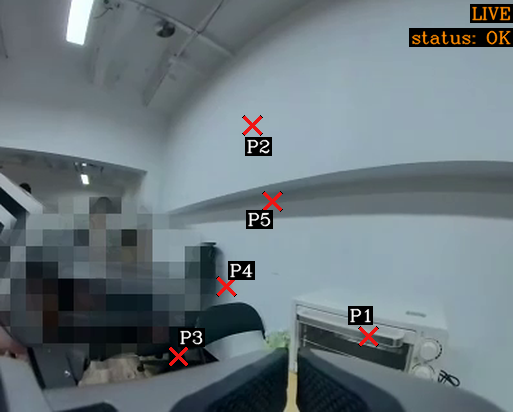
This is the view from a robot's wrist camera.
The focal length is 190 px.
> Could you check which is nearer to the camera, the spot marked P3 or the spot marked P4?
The spot marked P3 is the nearer one.
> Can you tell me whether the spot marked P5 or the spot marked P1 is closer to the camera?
The spot marked P1 sits closer.
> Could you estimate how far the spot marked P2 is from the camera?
I'd say 1.39 m.
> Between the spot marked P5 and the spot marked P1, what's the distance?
I get 1.05 m.
